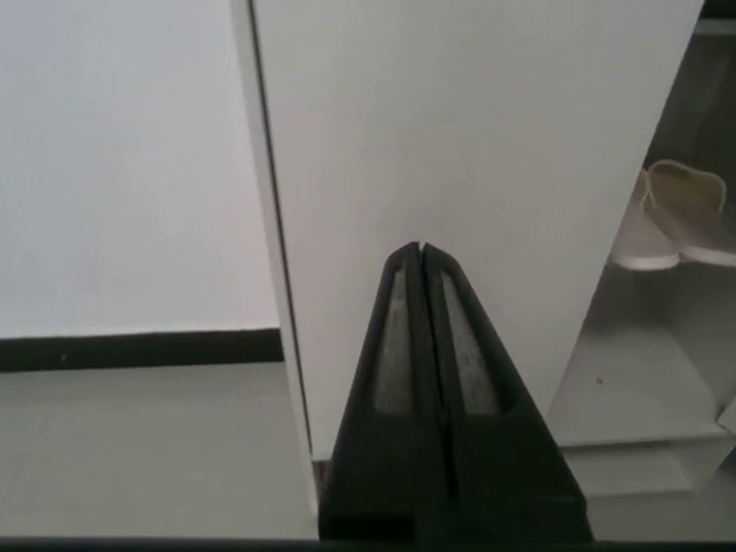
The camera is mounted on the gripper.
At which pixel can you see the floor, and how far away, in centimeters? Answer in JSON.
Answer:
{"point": [92, 460], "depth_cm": 67.7}
